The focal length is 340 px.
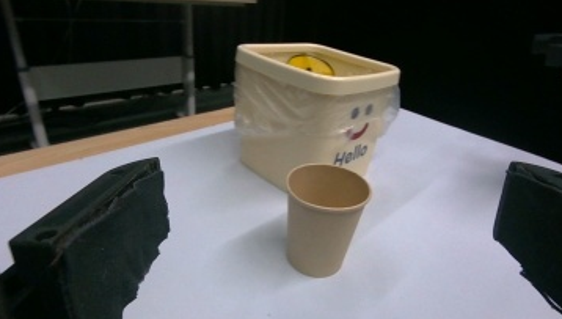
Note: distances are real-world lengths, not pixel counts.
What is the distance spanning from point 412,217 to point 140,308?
11.69 inches

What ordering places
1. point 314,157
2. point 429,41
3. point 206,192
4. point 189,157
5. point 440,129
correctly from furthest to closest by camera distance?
1. point 429,41
2. point 440,129
3. point 189,157
4. point 206,192
5. point 314,157

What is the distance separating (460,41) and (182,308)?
884 millimetres

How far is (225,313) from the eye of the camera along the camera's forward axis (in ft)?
0.859

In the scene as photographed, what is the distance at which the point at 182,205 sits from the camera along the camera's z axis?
376 millimetres

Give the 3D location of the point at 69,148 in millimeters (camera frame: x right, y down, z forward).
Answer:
(-302, -16, 502)

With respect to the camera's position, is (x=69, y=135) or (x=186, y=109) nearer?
(x=69, y=135)

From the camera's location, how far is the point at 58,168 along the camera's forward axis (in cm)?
41.7

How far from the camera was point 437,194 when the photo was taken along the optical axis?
1.464 feet

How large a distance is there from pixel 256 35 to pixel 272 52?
2.560 metres

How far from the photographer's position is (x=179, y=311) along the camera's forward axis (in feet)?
0.852

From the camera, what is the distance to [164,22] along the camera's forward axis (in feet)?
7.079

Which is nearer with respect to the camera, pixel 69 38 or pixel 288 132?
pixel 288 132

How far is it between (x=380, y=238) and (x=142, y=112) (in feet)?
6.912

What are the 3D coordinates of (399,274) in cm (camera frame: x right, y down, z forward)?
(11.1, 10.7, 31.3)

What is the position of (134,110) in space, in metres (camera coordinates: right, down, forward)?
(-0.920, -0.306, 2.188)

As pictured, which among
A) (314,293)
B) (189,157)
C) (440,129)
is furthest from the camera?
(440,129)

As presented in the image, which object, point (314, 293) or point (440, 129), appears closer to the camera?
point (314, 293)

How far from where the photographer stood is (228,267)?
0.995 ft

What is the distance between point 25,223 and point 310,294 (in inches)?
10.69

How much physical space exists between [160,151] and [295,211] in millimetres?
275

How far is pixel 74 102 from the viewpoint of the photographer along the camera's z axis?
210.4 cm

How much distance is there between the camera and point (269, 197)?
0.406 meters
